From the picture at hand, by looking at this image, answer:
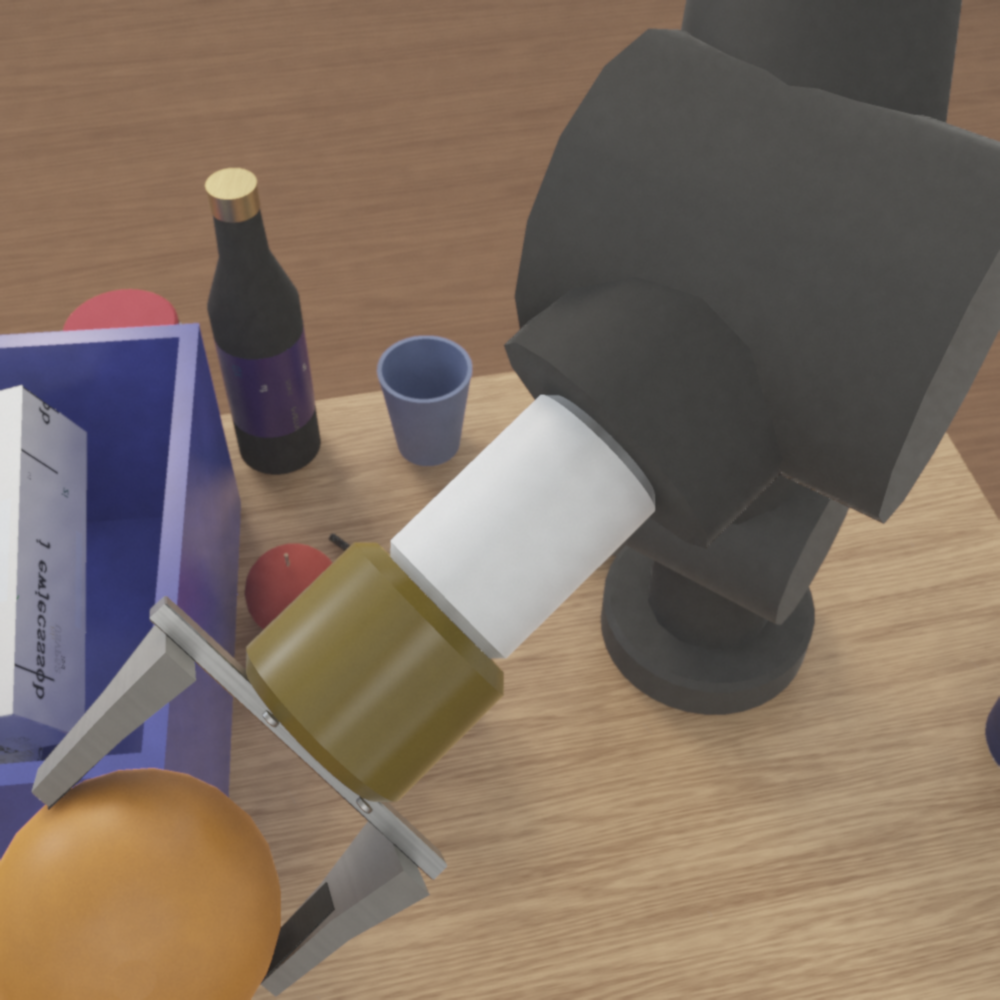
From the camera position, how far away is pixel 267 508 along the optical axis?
2.933ft

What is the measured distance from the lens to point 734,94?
0.322 meters

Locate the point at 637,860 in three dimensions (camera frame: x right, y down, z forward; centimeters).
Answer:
(7.9, 20.7, 73.0)

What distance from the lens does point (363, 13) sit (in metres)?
2.921

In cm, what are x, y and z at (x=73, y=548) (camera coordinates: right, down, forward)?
(-24.7, 2.8, 73.5)

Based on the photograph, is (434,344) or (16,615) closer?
(16,615)

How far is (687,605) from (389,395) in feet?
0.837

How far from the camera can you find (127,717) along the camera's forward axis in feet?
1.031

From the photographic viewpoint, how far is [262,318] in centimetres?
80.4

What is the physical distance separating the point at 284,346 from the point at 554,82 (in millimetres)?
2096

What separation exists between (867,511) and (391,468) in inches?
24.14

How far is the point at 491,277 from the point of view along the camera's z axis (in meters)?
2.336

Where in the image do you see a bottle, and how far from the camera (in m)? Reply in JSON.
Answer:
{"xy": [259, 334], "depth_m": 0.809}

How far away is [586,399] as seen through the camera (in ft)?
1.045

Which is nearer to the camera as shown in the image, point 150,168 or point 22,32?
point 150,168

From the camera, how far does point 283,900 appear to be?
0.713 metres

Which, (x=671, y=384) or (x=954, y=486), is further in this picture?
(x=954, y=486)

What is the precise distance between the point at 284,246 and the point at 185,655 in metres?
2.154
